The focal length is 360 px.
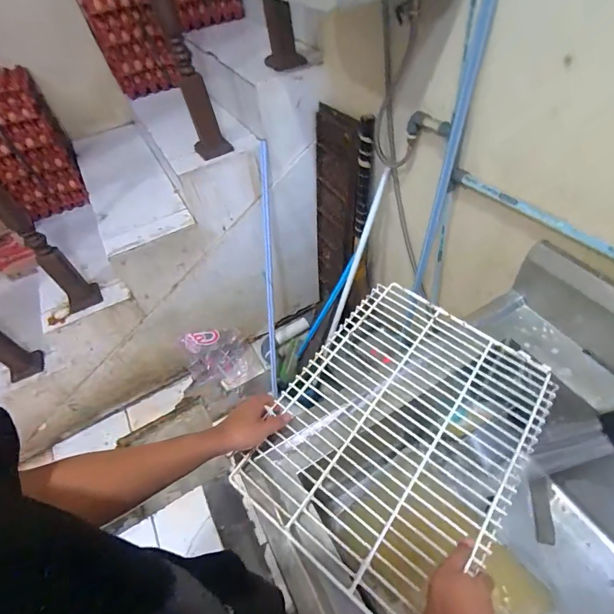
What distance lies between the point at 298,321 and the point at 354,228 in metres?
0.558

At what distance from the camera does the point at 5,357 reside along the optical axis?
120.4 centimetres

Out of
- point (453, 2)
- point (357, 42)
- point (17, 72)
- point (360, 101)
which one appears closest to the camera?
point (453, 2)

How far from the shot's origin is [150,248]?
3.841 ft

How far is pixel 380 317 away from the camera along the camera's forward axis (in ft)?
2.420

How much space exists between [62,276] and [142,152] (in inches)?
24.65

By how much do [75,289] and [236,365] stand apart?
640 mm

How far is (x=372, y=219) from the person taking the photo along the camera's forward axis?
1073mm

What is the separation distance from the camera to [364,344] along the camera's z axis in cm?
70.3

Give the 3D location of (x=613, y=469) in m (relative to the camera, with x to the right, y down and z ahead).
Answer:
(0.593, 0.315, 0.672)

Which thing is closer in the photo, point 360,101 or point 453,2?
point 453,2

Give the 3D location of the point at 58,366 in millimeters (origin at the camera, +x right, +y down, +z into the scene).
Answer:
(-825, 199, 1267)

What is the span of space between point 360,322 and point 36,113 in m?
1.415

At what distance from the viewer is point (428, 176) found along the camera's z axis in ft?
2.975

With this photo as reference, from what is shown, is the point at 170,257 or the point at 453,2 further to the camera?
the point at 170,257

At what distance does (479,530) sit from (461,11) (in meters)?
0.844

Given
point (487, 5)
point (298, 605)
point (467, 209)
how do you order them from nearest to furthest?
1. point (298, 605)
2. point (487, 5)
3. point (467, 209)

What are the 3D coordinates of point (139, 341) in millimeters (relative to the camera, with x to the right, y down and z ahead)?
(-601, 125, 1353)

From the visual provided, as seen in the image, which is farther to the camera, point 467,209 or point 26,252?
point 26,252

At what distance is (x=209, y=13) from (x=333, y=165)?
2.812 ft

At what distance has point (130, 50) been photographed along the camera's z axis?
1.318 m

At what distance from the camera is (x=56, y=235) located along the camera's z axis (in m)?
1.361

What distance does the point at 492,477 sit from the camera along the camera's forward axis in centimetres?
55.5
